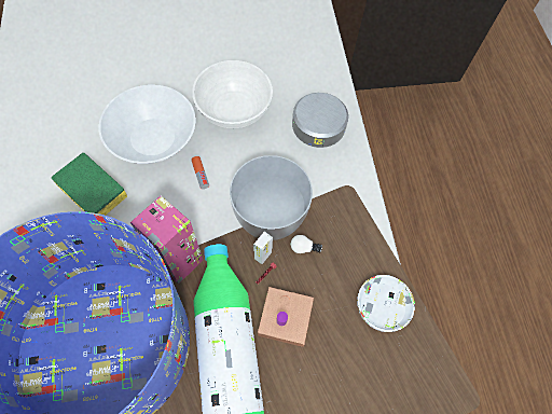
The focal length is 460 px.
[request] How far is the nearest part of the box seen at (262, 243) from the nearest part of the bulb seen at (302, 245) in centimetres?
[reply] 2.7cm
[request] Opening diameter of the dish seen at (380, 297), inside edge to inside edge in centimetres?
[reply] 7.0cm
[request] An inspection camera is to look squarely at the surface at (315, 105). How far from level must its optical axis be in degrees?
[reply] 90°
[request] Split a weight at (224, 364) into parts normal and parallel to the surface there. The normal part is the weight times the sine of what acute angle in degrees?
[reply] 86°
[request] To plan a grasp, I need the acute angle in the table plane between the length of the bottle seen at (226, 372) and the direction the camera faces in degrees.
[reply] 13°
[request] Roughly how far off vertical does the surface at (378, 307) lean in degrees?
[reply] 90°
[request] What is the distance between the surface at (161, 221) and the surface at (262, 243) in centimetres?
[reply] 13.5cm
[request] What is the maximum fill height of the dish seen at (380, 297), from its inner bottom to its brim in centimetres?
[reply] 1.6cm
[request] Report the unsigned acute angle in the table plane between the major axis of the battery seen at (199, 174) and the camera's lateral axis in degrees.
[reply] 70°
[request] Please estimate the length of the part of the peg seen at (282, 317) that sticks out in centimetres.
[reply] 2.0cm
